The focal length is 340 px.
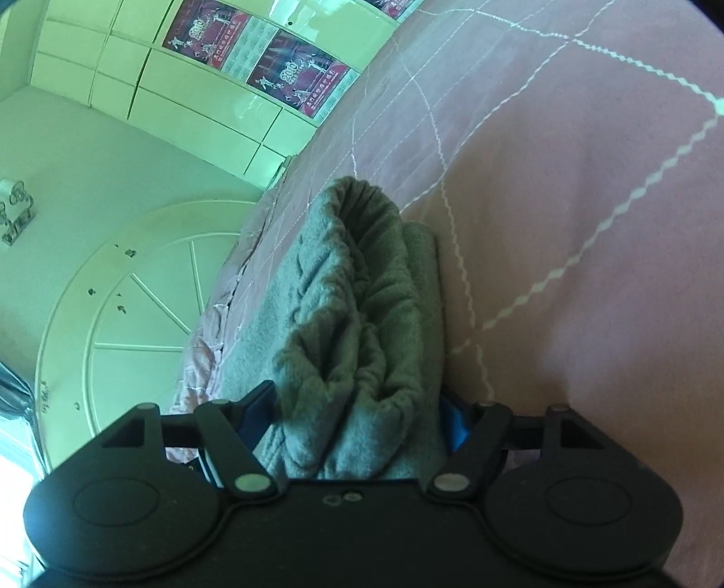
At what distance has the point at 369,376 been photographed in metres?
0.117

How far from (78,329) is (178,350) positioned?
0.422 meters

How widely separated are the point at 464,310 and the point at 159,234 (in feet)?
5.286

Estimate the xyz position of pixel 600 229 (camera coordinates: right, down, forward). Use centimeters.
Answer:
(8.4, -2.7, 9.1)

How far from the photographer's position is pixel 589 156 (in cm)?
10.2

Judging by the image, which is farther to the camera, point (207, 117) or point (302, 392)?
point (207, 117)

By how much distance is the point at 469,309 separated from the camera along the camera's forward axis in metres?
0.145

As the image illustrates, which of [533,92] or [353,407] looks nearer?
[353,407]

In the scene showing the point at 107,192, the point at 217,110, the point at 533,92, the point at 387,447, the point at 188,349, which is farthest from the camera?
the point at 217,110

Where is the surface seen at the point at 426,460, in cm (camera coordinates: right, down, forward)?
(2.5, 5.3, 10.7)

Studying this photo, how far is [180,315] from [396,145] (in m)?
1.212

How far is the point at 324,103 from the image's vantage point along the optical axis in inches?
63.23

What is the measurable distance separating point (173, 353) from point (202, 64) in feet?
5.073

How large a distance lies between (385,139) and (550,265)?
0.339 meters

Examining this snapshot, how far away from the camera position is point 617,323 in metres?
0.077

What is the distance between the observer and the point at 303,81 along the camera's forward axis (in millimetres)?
1498

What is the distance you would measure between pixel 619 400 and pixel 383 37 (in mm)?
1860

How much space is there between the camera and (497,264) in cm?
13.7

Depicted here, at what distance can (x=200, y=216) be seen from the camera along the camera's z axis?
1583 millimetres

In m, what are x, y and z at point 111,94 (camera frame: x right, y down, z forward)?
(-1.542, -1.341, 1.369)

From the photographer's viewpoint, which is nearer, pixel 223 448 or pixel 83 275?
pixel 223 448

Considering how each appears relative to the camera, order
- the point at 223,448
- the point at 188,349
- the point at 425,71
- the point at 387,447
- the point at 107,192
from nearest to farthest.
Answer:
the point at 223,448 < the point at 387,447 < the point at 425,71 < the point at 188,349 < the point at 107,192

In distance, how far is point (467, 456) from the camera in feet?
0.215
